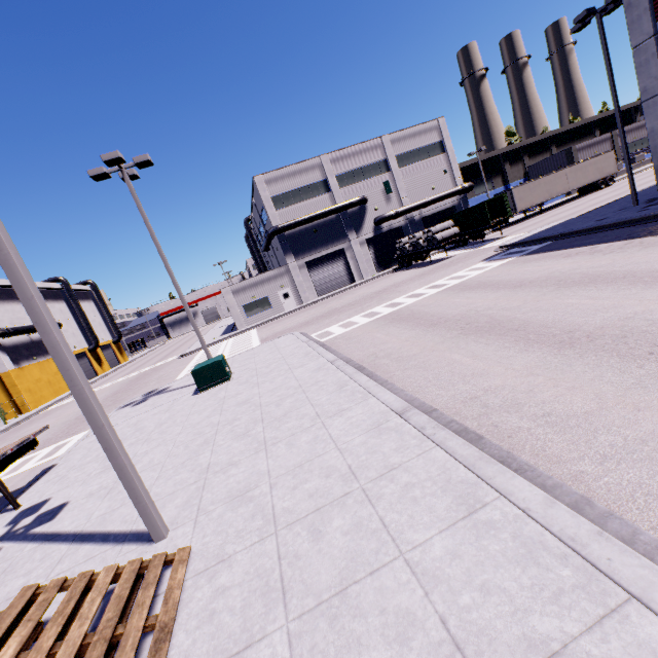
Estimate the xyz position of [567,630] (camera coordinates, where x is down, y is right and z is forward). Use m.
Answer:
(2.11, 1.67, 2.30)

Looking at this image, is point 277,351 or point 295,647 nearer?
point 295,647

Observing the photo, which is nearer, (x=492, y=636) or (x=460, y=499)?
(x=492, y=636)

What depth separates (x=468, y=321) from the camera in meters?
10.6

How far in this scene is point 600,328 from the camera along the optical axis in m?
6.85

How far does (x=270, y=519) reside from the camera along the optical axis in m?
4.56

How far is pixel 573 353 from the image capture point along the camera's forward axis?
633cm

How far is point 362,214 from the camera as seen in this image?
39531mm

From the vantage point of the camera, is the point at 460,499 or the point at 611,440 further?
the point at 611,440

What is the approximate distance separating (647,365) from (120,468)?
817 centimetres

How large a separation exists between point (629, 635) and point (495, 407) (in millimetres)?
3587

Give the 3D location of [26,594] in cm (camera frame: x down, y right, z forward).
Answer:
(319, -364, 395)

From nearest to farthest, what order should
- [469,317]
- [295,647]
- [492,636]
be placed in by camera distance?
1. [492,636]
2. [295,647]
3. [469,317]

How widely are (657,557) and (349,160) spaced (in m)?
41.9

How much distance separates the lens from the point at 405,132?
39.9 metres

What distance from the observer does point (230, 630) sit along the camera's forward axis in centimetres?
322

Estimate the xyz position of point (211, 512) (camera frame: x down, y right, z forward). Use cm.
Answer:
(293, -188, 525)

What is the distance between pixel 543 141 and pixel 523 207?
101ft

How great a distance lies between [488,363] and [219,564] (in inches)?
244

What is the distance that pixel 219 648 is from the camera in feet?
10.2

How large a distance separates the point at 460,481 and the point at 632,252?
12027 millimetres

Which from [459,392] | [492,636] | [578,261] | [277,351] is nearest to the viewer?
[492,636]

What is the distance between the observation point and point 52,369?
143ft
